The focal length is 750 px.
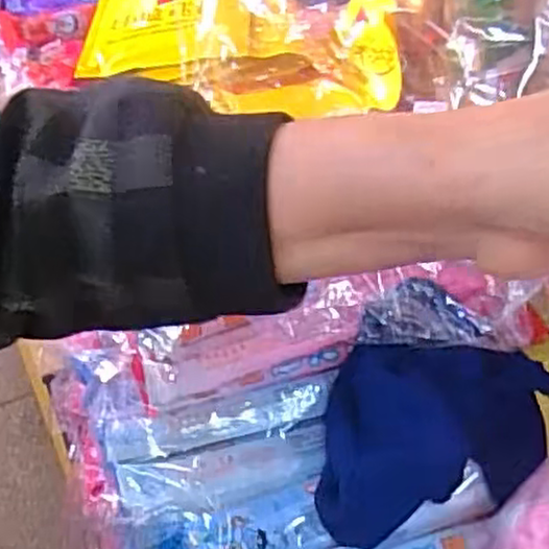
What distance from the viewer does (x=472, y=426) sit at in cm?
50.9

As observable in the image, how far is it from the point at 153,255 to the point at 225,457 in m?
0.250

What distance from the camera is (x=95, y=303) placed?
0.309m

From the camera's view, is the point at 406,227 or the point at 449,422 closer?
the point at 406,227

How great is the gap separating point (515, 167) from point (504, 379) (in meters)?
0.318

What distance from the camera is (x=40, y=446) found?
1.501 m

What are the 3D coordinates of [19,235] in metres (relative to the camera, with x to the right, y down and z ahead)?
(-0.101, -0.016, 0.295)

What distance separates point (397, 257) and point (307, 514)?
257 millimetres

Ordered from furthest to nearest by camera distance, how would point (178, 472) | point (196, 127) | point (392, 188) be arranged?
point (178, 472) > point (196, 127) > point (392, 188)

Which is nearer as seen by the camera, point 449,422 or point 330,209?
point 330,209

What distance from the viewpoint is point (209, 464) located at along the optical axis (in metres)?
0.502

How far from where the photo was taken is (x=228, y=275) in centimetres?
29.9

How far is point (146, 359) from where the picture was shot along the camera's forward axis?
504 millimetres

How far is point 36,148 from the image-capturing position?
0.302 meters

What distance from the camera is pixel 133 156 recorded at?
0.281 metres

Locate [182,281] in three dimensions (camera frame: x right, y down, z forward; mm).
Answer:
(-37, 3, 300)

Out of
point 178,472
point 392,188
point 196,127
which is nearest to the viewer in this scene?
point 392,188

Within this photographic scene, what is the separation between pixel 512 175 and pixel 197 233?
0.116 metres

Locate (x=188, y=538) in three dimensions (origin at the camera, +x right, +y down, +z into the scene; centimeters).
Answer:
(-5.4, 16.5, 46.5)

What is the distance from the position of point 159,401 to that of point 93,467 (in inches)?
3.77

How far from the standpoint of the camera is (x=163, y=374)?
506mm

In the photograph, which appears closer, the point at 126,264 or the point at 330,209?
the point at 330,209

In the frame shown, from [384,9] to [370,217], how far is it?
349 millimetres
